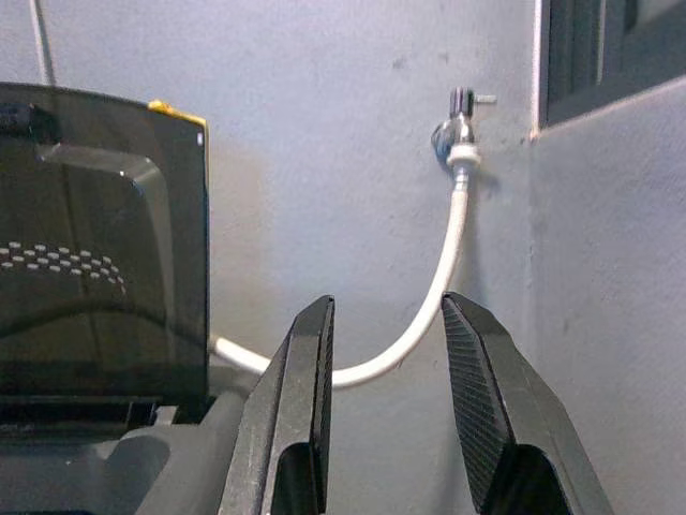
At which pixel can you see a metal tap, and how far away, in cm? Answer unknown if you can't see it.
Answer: (460, 122), 52.4 cm
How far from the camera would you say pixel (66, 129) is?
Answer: 39.9 cm
